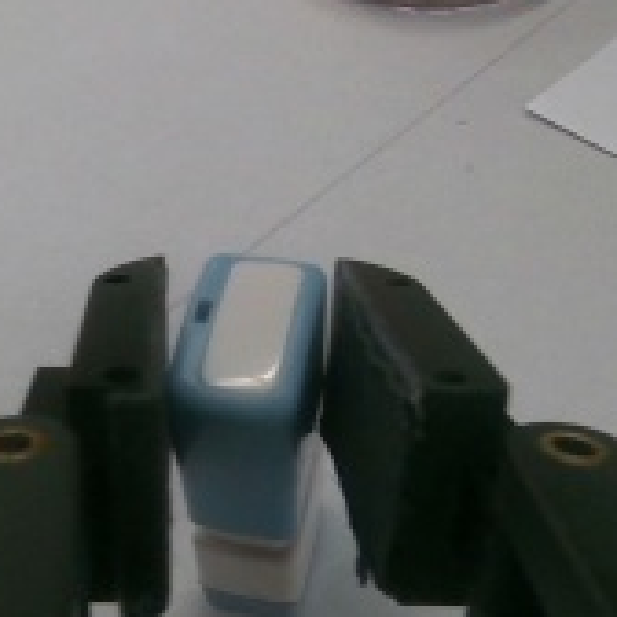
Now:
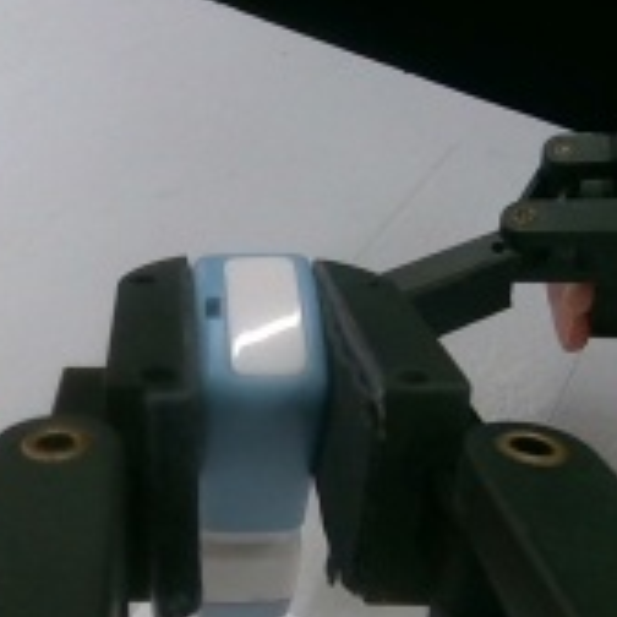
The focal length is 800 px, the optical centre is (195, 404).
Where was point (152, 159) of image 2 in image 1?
out of view
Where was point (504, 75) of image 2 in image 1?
out of view
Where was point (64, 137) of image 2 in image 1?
out of view
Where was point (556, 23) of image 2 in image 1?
out of view
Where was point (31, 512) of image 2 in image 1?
on the gripper
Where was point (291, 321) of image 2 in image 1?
moved
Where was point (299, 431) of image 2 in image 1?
moved
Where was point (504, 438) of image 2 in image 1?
on the gripper
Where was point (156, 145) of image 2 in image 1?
out of view
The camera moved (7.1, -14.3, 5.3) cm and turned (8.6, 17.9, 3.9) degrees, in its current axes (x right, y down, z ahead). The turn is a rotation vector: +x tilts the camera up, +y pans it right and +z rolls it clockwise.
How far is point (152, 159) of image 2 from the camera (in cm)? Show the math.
In image 1: out of view, so can't triangulate
Depth ≈ 35.6 cm
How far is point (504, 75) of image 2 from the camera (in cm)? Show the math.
In image 1: out of view, so can't triangulate
Depth ≈ 61.7 cm
